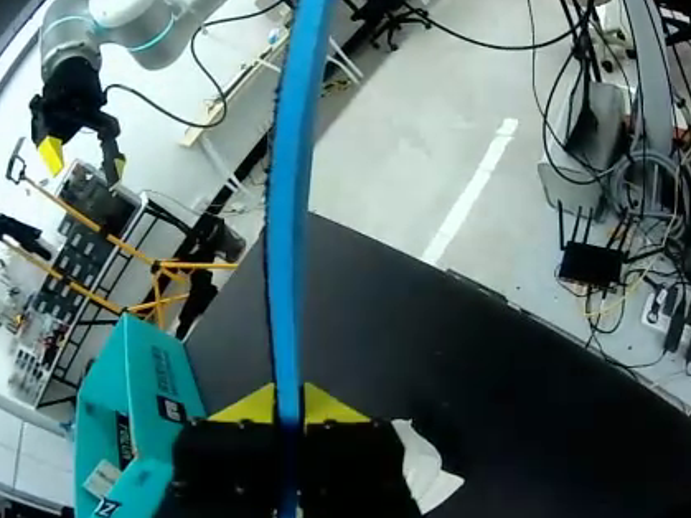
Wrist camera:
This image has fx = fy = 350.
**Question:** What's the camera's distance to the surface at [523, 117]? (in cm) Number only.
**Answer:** 145.1

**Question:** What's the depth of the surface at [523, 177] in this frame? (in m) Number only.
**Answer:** 1.300

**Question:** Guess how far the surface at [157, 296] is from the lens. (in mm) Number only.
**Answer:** 2430

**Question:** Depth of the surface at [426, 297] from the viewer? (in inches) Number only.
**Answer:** 16.3

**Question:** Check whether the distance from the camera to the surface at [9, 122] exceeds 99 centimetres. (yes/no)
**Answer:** Yes

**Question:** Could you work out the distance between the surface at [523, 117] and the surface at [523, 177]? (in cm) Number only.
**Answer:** 39.9

